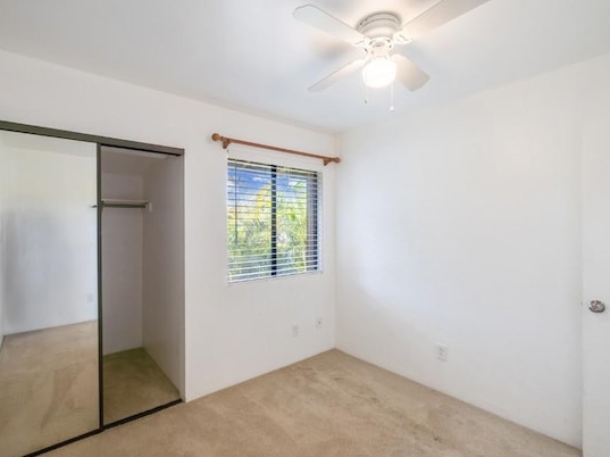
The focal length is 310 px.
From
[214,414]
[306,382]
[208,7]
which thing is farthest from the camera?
[306,382]

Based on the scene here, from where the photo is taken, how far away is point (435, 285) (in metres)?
2.81

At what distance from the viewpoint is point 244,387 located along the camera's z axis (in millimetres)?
2776

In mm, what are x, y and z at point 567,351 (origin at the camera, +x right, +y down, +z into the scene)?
(1728, 814, 2145)

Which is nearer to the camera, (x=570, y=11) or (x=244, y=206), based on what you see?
(x=570, y=11)

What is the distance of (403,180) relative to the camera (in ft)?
9.90

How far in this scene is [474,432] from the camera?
2.23m

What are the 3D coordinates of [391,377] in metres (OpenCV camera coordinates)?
(0.81, 1.41, 3.00)

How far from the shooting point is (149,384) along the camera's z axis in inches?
108

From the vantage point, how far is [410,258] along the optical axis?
2.98 meters

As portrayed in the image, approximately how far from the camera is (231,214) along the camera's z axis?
9.30 feet

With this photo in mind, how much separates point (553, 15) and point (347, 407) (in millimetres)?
2767

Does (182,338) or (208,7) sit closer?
(208,7)

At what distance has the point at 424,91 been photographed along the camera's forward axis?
8.11 feet

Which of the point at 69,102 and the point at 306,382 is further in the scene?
the point at 306,382

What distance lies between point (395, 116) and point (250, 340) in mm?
2523

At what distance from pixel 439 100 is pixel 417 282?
5.21 feet

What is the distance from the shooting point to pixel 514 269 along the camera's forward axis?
237 cm

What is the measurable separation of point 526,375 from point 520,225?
1.07 m

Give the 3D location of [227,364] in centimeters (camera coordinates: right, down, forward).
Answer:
(-69, 120, 276)

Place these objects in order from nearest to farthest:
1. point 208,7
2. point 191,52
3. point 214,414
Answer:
point 208,7 < point 191,52 < point 214,414

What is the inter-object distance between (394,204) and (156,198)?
237 centimetres

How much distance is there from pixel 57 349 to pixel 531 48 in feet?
11.7
